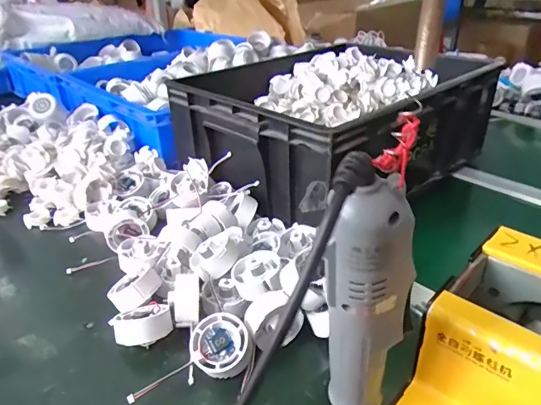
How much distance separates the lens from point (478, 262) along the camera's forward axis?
31.5cm

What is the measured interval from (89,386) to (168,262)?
6.22 inches

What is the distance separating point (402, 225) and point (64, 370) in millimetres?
378

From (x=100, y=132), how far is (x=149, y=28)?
2.506 ft

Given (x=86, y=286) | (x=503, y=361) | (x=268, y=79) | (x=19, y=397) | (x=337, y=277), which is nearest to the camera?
(x=337, y=277)

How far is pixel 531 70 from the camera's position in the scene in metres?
1.041

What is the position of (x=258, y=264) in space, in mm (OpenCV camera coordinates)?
(-13, 66, 467)

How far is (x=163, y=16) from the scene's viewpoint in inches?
74.14

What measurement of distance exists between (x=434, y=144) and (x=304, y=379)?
44.8cm

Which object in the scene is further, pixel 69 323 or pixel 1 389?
pixel 69 323

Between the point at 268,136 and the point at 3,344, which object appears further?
the point at 268,136

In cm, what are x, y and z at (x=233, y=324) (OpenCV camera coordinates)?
(-3.5, 11.6, 41.7)

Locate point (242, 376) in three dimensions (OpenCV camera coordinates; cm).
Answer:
(-2.6, 16.1, 40.6)

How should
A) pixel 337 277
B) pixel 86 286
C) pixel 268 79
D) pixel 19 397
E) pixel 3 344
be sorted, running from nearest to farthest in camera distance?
1. pixel 337 277
2. pixel 19 397
3. pixel 3 344
4. pixel 86 286
5. pixel 268 79

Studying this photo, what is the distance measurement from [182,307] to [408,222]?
12.24 inches

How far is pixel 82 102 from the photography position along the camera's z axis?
939 millimetres

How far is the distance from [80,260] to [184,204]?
0.152 m

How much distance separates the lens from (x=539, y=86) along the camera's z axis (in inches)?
38.19

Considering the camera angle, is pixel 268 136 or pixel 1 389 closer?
pixel 1 389

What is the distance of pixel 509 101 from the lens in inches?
41.43

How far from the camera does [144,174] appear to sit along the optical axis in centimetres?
71.9

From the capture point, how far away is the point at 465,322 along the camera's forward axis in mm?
264

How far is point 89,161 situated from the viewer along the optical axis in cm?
72.1
